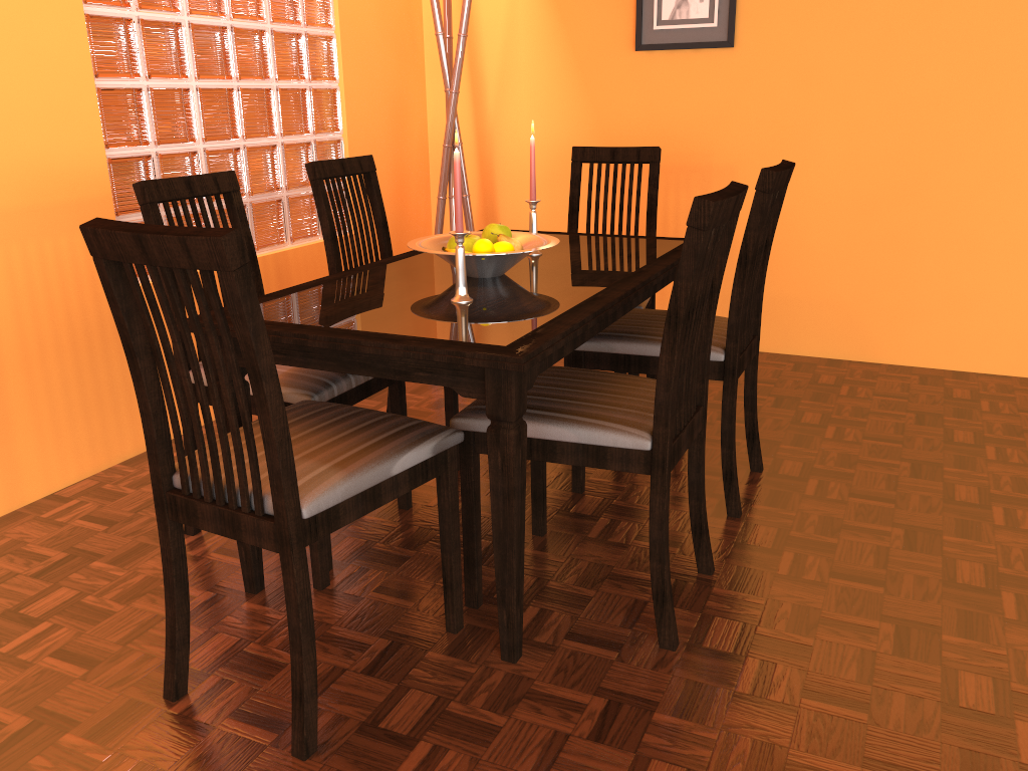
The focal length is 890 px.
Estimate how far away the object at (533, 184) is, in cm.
218.4
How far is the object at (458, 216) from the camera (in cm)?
168.3
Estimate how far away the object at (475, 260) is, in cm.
198.0
